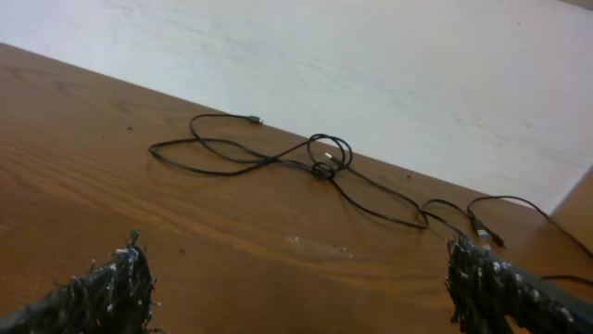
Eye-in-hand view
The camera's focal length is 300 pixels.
Of the surface at (316, 106) and the surface at (111, 199), the one with the larger depth is the surface at (316, 106).
Straight-line distance, the surface at (365, 279) to the surface at (296, 223): 0.11 metres.
The straight-line distance between the surface at (563, 233) and the surface at (262, 261) is 0.62 metres.
